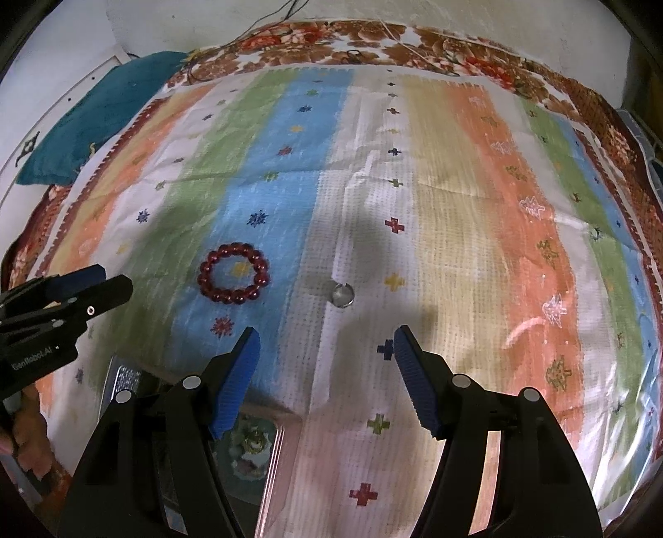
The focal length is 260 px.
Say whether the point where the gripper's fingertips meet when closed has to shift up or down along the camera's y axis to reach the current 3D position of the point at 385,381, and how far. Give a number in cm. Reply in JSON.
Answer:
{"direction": "down", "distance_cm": 4.5}

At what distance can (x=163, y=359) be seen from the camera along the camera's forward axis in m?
0.193

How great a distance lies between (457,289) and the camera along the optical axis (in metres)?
0.204

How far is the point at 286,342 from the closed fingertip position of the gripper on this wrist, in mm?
80

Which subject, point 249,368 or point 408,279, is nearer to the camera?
point 249,368

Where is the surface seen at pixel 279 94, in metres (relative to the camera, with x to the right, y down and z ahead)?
(-0.096, -0.330, 0.386)

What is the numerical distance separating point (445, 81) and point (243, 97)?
0.431 metres

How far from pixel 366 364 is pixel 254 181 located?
0.771ft

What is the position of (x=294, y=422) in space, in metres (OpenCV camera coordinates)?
(-0.026, 0.108, 0.157)

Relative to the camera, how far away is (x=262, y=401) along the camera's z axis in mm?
178

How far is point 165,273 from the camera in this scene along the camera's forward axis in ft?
0.767

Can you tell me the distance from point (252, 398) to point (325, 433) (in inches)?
2.55

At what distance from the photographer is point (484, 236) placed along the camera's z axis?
0.222 m

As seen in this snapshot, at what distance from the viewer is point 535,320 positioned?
183 millimetres

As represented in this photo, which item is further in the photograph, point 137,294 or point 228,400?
point 137,294

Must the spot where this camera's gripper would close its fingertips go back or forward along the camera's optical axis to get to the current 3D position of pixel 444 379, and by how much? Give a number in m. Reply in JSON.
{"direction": "back", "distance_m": 0.051}

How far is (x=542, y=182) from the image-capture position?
0.265 meters

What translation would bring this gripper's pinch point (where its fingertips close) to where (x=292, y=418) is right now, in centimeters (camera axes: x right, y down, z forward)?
(-2.9, 7.0, 3.2)

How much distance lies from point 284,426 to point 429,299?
147 millimetres

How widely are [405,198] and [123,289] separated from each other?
0.257 meters

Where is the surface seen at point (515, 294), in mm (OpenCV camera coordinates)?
(175, 23, 195)

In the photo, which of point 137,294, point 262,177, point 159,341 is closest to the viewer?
point 159,341

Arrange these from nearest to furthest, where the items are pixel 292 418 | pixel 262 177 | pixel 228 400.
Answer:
pixel 228 400, pixel 292 418, pixel 262 177

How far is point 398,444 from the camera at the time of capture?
14.7 cm

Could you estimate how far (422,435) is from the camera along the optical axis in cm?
14.9

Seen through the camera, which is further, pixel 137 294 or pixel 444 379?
pixel 137 294

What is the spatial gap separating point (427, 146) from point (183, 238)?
1.053 feet
